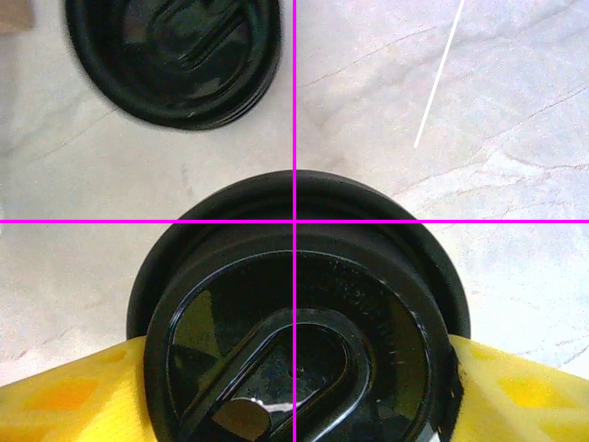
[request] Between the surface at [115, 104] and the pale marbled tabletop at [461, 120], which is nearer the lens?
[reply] The surface at [115, 104]
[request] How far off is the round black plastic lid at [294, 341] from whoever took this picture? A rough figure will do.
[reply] Roughly 0.08 meters
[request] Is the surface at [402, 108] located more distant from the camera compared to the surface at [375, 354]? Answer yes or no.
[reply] Yes
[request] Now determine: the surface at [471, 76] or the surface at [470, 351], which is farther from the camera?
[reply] The surface at [471, 76]
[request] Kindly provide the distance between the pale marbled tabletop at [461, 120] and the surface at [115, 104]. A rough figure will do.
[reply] Roughly 0.18 meters
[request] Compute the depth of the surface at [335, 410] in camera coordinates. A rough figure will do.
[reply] Roughly 0.08 meters
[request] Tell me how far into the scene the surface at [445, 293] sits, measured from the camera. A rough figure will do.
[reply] Roughly 0.09 meters
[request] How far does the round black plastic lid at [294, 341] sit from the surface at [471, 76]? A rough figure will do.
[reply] Roughly 0.18 meters
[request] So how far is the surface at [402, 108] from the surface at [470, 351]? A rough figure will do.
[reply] Roughly 0.15 meters
